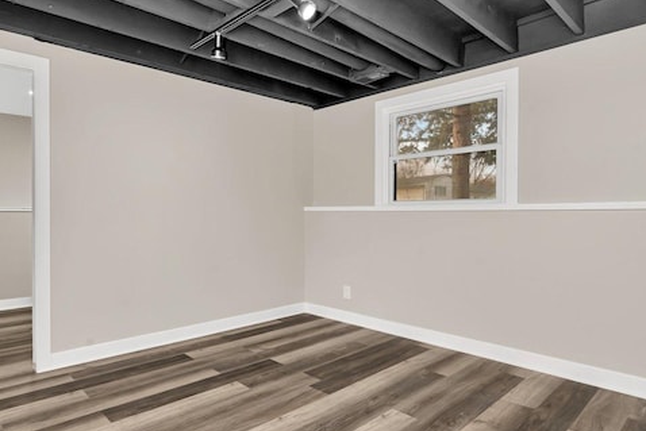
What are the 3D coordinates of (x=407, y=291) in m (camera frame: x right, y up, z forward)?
(0.76, -0.70, 3.79)

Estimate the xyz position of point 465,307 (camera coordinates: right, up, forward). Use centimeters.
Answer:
(116, -75, 342)

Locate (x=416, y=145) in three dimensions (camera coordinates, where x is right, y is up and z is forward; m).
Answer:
(0.88, 0.66, 3.92)

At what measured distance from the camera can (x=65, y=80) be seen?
2.85m

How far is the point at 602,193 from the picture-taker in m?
2.84

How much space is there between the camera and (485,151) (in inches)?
136

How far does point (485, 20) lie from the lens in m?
2.81

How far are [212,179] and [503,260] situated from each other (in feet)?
8.45

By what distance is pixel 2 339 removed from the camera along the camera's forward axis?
3441mm

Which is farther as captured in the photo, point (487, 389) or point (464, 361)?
point (464, 361)

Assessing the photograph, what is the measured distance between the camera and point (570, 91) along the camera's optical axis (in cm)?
295

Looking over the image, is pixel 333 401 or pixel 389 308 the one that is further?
pixel 389 308

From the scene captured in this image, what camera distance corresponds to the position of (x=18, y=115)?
479cm

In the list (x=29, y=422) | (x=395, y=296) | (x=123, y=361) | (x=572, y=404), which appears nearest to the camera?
(x=29, y=422)

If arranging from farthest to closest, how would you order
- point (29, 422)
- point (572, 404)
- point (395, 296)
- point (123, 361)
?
point (395, 296) > point (123, 361) > point (572, 404) > point (29, 422)

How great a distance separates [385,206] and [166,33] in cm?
244

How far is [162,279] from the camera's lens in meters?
3.40

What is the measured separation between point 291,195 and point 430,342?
2.06m

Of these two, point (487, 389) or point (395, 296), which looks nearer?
point (487, 389)

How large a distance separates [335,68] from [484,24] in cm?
132

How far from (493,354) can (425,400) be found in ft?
3.33

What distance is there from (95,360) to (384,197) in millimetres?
2902

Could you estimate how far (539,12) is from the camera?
121 inches
